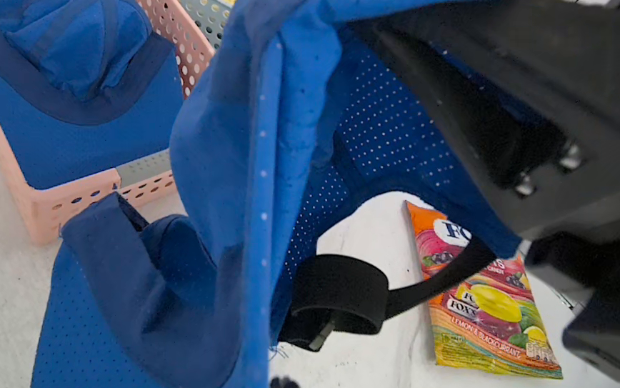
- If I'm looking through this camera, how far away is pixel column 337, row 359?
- Maybe 0.432 meters.
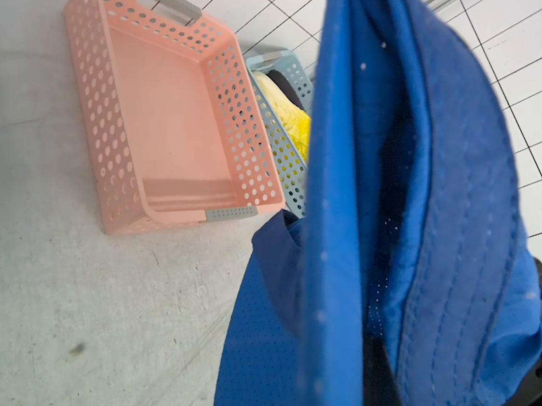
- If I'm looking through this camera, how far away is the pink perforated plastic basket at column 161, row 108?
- Maybe 0.482 meters.
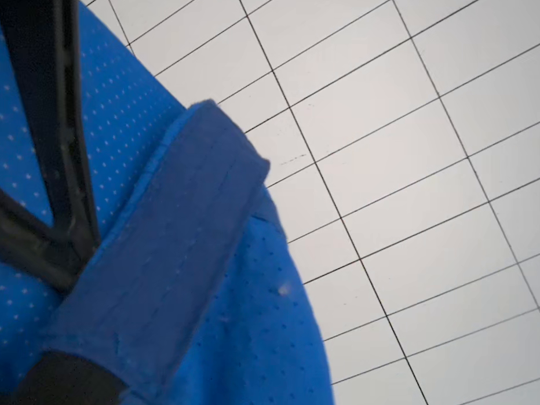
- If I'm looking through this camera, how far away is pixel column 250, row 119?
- Maybe 0.561 meters.
